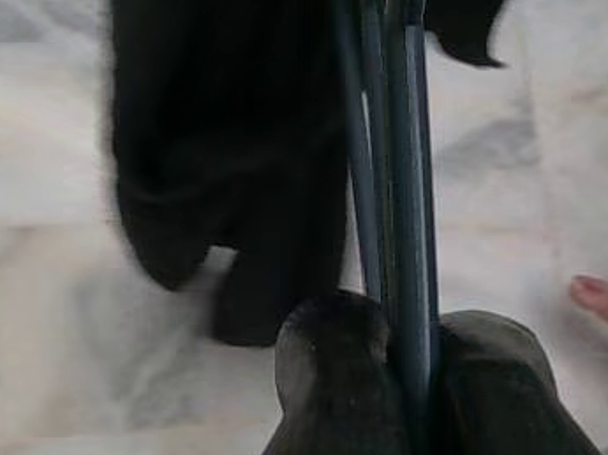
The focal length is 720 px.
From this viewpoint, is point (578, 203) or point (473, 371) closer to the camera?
point (473, 371)

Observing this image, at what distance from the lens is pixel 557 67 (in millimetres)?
1071

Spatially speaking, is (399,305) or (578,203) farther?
(578,203)

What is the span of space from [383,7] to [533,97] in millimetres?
1016

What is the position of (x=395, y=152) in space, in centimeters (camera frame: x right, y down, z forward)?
(1.0, -0.8, 8.2)

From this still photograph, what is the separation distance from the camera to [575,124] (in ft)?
3.383

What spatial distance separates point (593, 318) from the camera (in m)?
0.896

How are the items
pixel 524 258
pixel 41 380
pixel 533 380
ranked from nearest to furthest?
pixel 533 380 → pixel 41 380 → pixel 524 258

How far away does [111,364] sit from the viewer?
30.69 inches

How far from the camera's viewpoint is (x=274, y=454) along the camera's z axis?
0.065m

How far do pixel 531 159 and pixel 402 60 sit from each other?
958 millimetres

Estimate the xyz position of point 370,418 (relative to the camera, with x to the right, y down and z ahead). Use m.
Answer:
(0.006, 0.017, 0.064)

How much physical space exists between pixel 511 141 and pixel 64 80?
59.2 cm

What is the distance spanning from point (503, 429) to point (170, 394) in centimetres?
75.0

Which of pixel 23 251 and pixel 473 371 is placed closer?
pixel 473 371

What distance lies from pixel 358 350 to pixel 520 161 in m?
0.963

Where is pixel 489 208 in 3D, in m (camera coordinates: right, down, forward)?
(0.245, -0.024, 0.940)

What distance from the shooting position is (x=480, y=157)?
0.974m

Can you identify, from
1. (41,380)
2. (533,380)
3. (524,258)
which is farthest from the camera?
(524,258)

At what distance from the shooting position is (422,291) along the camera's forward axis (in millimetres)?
78

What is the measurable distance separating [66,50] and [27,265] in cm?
29.4

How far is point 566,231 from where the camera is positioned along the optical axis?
0.947 metres

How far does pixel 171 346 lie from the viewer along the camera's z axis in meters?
0.799
